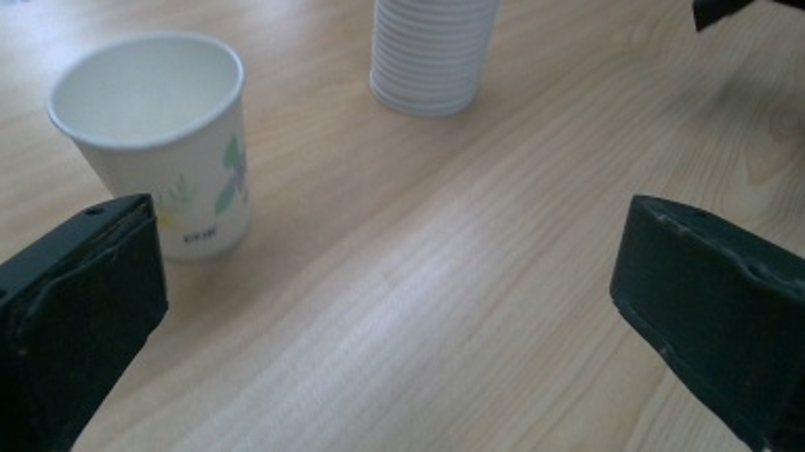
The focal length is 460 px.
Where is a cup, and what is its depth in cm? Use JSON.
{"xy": [143, 106], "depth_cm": 20.8}
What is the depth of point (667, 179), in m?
0.262
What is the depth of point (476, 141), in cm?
27.7
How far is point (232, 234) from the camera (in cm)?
21.4
